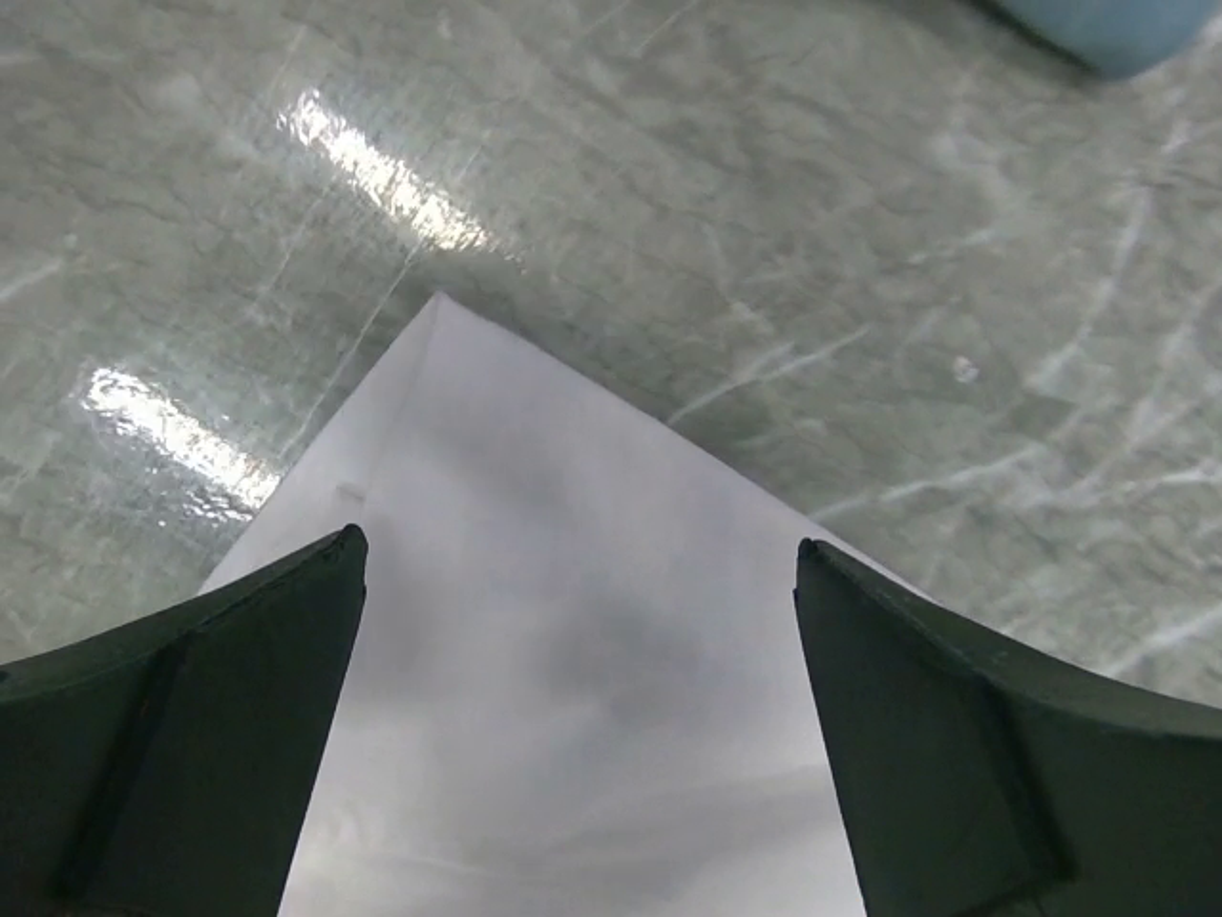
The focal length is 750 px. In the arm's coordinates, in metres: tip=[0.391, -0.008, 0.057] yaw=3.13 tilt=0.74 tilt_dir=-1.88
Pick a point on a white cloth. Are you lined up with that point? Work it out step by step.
White cloth: pixel (575, 734)
Spot straight below the gripper: (542, 502)
Error right in the picture ≈ 0.009 m
Error up in the picture ≈ -0.068 m
Picture right, in the arm's axes = (cos(yaw), sin(yaw)) = (cos(3.13), sin(3.13)) = (-1.000, 0.012)
Picture up, in the arm's axes = (-sin(yaw), cos(yaw)) = (-0.012, -1.000)
Move = error right * picture right + error up * picture up = 0.009 * (-1.000, 0.012) + (-0.068) * (-0.012, -1.000) = (-0.008, 0.068) m
Target = tip + move = (0.391, -0.008) + (-0.008, 0.068) = (0.383, 0.060) m
Distance to move = sqrt((-0.008)^2 + 0.068^2) = 0.068 m
Lined up (within 0.02 m)? 0.068 >= 0.02, so no
